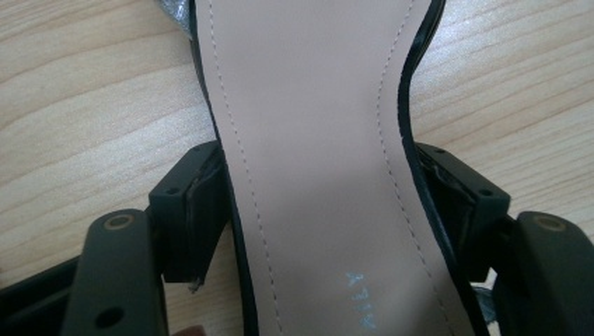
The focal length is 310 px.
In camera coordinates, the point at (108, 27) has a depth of 4.2in.
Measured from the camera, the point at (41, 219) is 4.1in away.
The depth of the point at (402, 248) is 2.7in.
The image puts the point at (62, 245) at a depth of 4.1in.
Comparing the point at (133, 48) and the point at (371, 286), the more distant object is the point at (133, 48).
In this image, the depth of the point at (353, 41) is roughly 3.5in.
